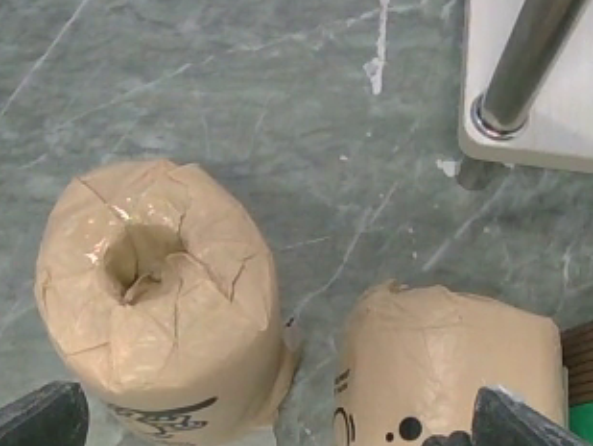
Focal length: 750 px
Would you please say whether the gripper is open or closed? The gripper is open, with its two dark fingertips well apart at the bottom corners.
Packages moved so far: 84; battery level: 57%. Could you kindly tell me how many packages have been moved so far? So far, 84 packages have been moved.
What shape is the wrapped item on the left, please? It is roughly cylindrical, with a hole in the middle of its top.
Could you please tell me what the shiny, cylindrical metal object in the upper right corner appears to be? It appears to be a metal post attached to a pale shelf or rack.
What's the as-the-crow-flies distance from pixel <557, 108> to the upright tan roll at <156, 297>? 0.237 m.
